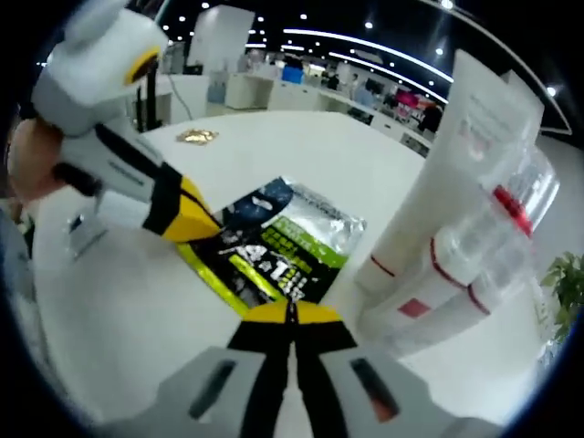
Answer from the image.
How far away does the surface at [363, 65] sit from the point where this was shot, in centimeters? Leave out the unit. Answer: 358.7
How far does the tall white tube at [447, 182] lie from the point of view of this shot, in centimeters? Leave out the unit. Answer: 7.4
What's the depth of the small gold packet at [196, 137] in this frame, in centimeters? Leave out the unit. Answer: 28.2
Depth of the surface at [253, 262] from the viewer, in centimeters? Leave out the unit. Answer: 14.2
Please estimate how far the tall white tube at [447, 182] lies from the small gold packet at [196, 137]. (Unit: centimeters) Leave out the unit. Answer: 34.7
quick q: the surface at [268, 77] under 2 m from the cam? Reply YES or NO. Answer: NO
